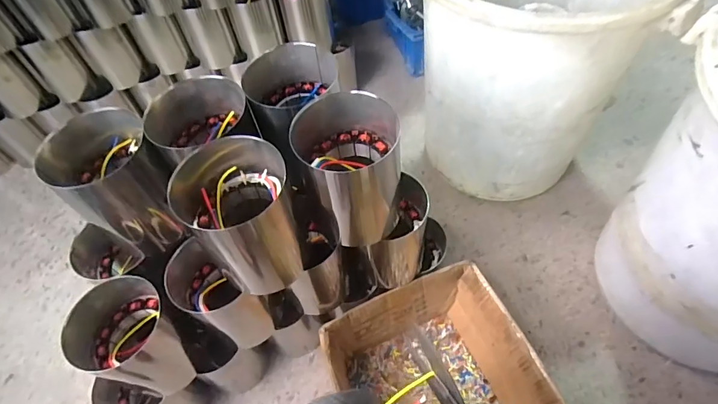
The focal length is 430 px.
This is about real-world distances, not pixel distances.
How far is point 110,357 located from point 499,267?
2.273 feet

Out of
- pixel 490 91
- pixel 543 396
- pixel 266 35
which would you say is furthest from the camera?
pixel 266 35

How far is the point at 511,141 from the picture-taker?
0.779 meters

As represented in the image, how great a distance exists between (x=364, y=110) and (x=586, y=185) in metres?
0.687

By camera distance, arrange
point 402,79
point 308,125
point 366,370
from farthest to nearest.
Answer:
1. point 402,79
2. point 366,370
3. point 308,125

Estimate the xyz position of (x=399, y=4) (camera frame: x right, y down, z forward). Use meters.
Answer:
(0.103, -0.501, 1.080)

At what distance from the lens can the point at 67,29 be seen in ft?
3.089

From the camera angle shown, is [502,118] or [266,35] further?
[266,35]

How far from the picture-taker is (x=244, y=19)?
988 millimetres

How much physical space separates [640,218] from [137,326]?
776 millimetres

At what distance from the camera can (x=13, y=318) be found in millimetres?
894

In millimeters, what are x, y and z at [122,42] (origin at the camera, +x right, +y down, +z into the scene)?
(-551, -372, 993)

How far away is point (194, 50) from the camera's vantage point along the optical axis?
3.437ft

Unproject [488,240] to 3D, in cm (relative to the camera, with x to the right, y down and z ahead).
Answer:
(27.6, 8.3, 91.0)

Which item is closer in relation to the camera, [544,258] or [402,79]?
[544,258]

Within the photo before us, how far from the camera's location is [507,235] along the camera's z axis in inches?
36.09

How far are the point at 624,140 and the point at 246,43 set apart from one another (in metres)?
0.962

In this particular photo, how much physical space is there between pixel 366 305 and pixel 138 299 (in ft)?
1.134

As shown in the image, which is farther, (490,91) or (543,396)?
(490,91)

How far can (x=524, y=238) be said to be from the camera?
0.909 m

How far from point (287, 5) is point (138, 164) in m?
0.625

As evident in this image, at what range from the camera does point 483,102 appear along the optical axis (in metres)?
0.721

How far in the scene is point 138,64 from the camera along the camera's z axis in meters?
1.043
